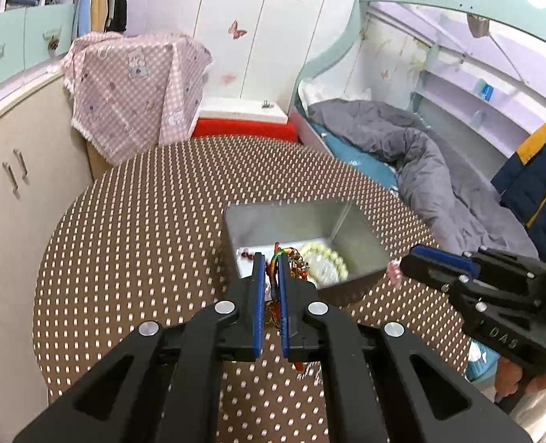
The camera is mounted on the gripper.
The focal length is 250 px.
camera depth of the grey duvet seen at (421, 161)	90.7 centimetres
the spot at (344, 54) depth (from camera)	139.7 centimetres
